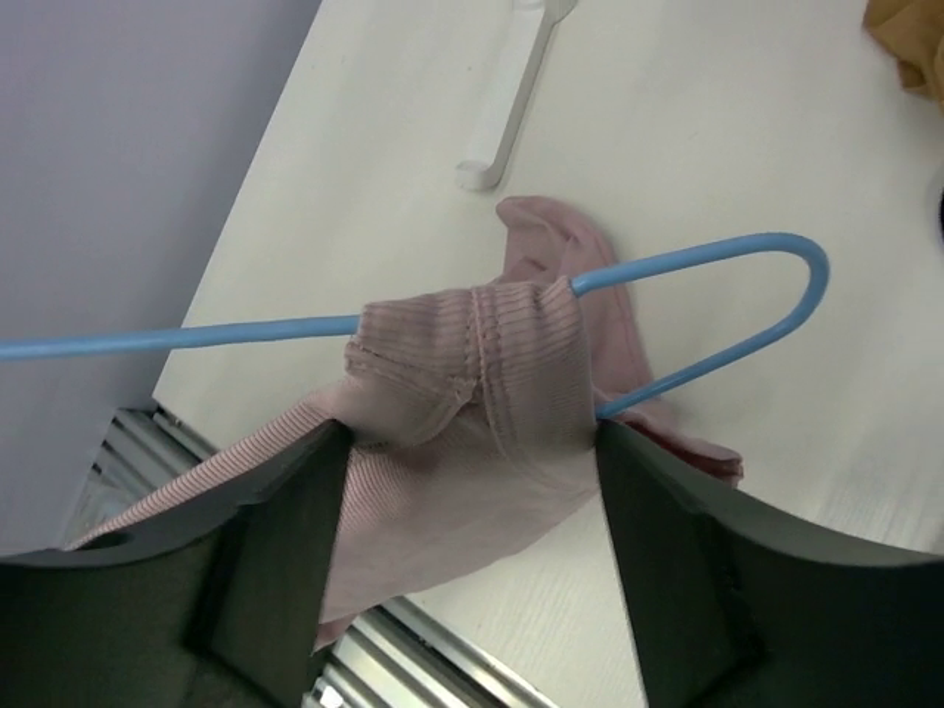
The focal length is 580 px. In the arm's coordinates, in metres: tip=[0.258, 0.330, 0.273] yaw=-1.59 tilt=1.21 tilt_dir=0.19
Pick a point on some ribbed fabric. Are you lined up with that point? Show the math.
Ribbed fabric: at (472, 384)
Going straight down, the gripper lands at: (471, 435)
Offset right in the image ~ 0.009 m
Offset up in the image ~ 0.010 m
Image right, in the arm's axes = (cos(yaw), sin(yaw)) = (cos(-1.59), sin(-1.59)) = (-0.019, -1.000)
Image up, in the arm's axes = (-sin(yaw), cos(yaw)) = (1.000, -0.019)
Move = offset right * image right + offset up * image up = 0.009 * (-0.019, -1.000) + 0.010 * (1.000, -0.019) = (0.010, -0.009) m
Target = tip + move = (0.258, 0.330) + (0.010, -0.009) = (0.268, 0.321) m
Distance to move = sqrt(0.010**2 + (-0.009)**2) = 0.013 m
Lined up (within 0.02 m)? 0.013 < 0.02, so yes
